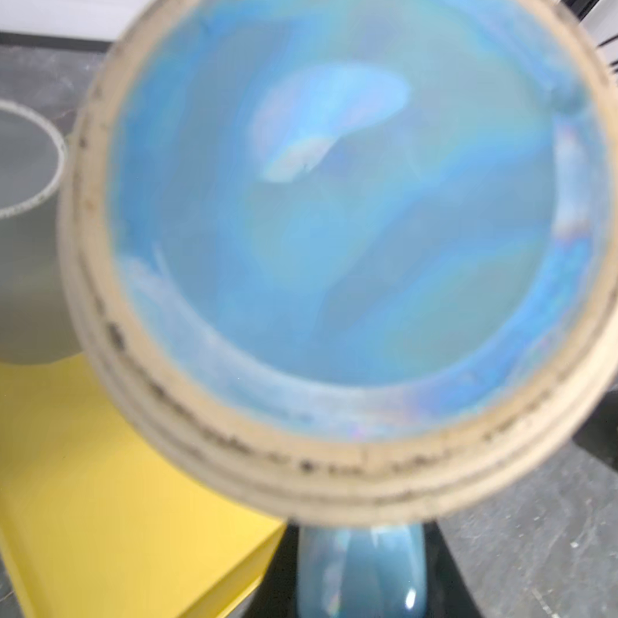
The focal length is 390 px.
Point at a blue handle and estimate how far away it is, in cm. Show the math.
Location: (360, 568)
Edge pixels: (297, 571), (425, 571)
Apparent size = 425 - 297 = 128 px
Actual size ≈ 1.9 cm
Distance = focal length × actual size / apparent size = 390 × 1.9 / 128 = 5.8 cm
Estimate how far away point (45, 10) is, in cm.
30.4
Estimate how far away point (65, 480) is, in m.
0.186
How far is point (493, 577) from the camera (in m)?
0.253
